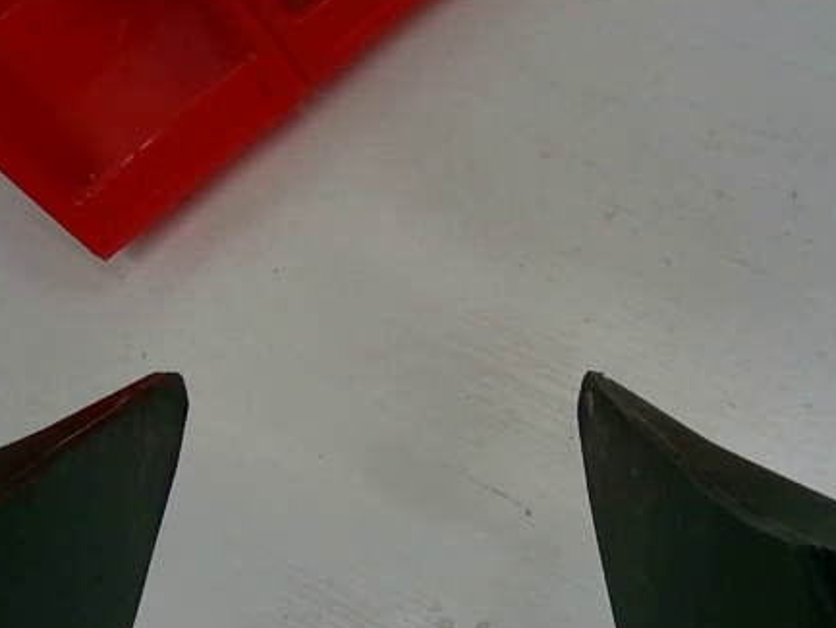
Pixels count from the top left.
required lateral move for the red tray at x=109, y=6 ... left
TCP advance needed to reach the red tray (centimeters) ... 28.9
